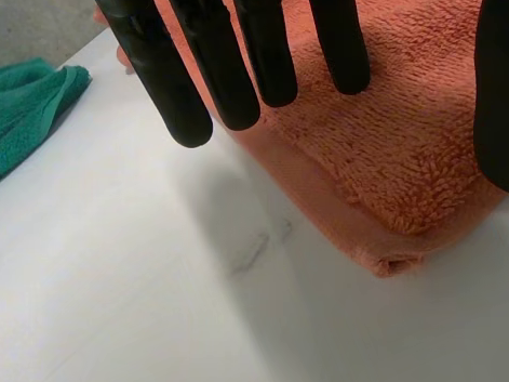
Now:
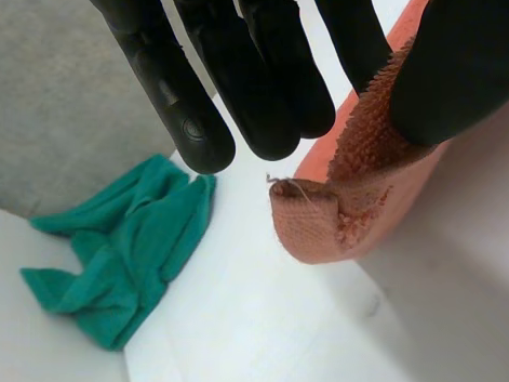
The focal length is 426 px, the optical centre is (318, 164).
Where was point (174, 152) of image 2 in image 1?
[65, 62]
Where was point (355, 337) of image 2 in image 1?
[196, 311]
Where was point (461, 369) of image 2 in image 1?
out of view
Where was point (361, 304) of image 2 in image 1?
[229, 248]
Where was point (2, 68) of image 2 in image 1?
out of view
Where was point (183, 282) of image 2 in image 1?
out of view
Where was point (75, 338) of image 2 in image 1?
out of view
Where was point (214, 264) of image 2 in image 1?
[33, 181]
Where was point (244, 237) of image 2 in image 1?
[90, 145]
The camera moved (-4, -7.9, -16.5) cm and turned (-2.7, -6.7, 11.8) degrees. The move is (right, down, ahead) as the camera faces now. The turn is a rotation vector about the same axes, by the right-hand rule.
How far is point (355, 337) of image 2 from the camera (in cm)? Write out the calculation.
Same point in image 1: (196, 311)
Lens distortion: small
Without the rotation = (196, 311) rotated by (2.7, 6.7, -11.8) degrees = (279, 302)
Parallax in x = 279 − 355 = -76 px
Pixels from centre = 279 − 318 = -39 px
Depth = (focal length × move right − pixels from centre × move ahead) ÷ parallax = (426 × (-4) − (-39) × (-16.5)) ÷ (-76) = (-1704 − 643.5) ÷ (-76) = -2347.5 ÷ (-76) = 30.9 cm
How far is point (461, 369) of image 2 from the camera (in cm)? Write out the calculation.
Same point in image 1: out of view, so can't triangulate
Depth by eye ≈ 25.0 cm
